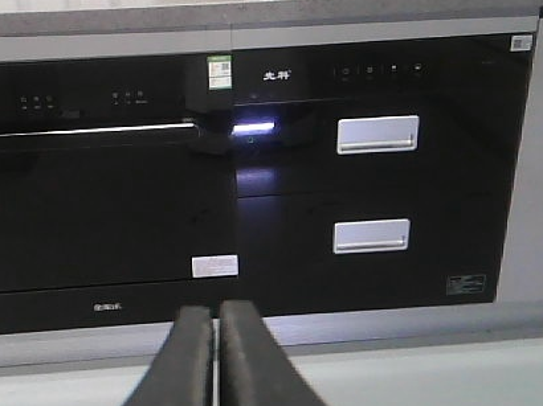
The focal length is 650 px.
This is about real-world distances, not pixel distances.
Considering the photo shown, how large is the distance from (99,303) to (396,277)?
0.669 m

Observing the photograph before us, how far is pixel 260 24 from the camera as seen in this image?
1.218 m

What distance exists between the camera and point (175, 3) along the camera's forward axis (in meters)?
1.204

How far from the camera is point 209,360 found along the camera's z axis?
96 millimetres

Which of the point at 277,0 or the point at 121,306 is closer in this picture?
the point at 277,0

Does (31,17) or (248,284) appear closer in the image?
(31,17)

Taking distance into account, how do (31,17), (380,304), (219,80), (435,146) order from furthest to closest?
(380,304) > (435,146) > (219,80) > (31,17)

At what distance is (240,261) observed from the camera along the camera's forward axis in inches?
56.97

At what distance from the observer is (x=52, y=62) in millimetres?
1194

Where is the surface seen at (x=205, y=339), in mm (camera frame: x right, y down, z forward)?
(-10, 21, 101)

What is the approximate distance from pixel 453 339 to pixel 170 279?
2.273 ft

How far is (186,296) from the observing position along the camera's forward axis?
4.813ft

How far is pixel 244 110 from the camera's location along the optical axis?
129.2 centimetres

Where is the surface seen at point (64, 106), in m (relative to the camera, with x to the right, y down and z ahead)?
(-0.399, -0.187, 1.234)

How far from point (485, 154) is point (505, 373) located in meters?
0.495

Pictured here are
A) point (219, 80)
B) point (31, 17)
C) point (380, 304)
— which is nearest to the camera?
point (31, 17)

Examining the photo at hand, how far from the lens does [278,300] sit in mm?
1512

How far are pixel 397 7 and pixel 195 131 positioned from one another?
44.3 cm

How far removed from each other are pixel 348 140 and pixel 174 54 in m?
0.397

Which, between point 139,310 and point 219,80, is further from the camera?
point 139,310

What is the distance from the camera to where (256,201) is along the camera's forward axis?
1386 millimetres

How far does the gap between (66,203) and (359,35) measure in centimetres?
66.9

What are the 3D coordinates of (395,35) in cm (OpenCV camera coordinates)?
(23.4, -32.0, 126.7)
